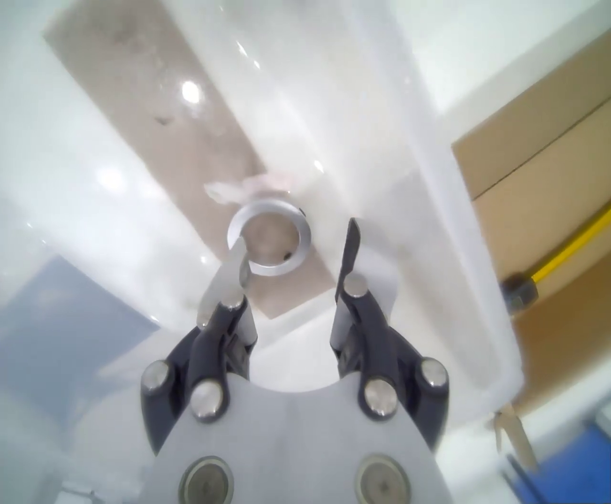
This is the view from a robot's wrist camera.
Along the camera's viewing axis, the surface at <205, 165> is 0.132 m out.
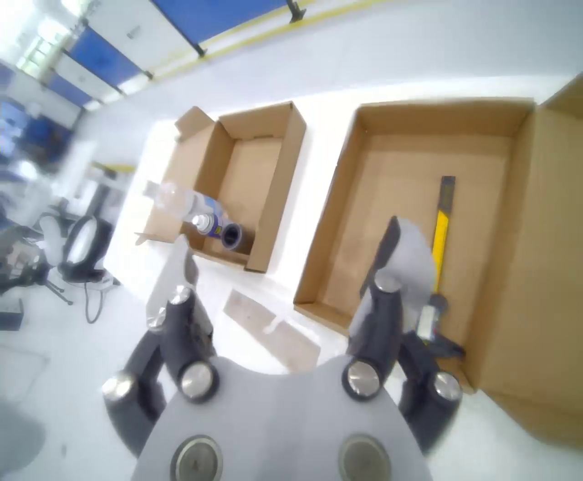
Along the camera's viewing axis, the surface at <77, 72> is 3.799 m out.
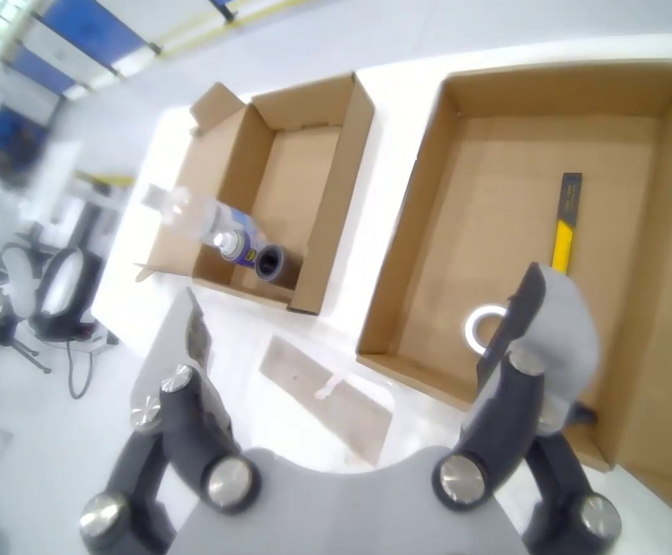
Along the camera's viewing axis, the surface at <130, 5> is 2.988 m out.
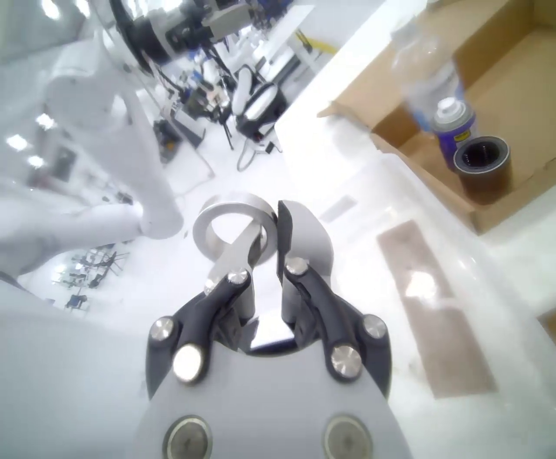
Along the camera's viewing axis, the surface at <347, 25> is 2.401 m out.
